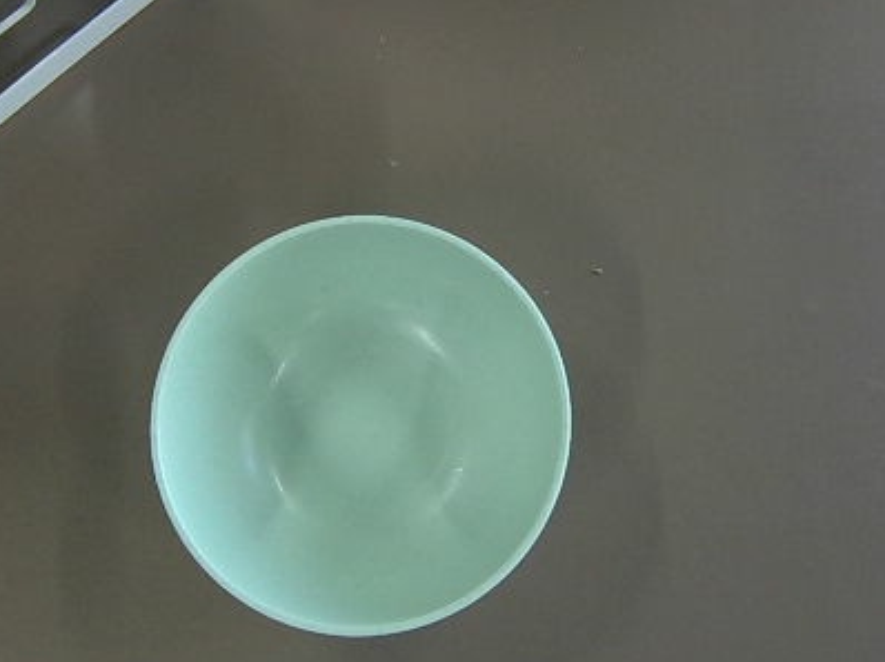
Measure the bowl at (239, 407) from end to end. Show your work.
Actual size ≈ 13.5 cm
Edge pixels: (360, 216), (360, 636)
Apparent size = 636 − 216 = 420 px
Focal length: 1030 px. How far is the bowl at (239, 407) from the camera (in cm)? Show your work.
Distance = focal length × actual size / apparent size = 1030 × 13.5 / 420 = 33.1 cm
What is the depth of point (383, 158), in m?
0.41
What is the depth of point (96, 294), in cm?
39.4
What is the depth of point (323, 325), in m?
0.38
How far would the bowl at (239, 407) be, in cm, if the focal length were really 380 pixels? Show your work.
Distance = focal length × actual size / apparent size = 380 × 13.5 / 420 = 12.2 cm
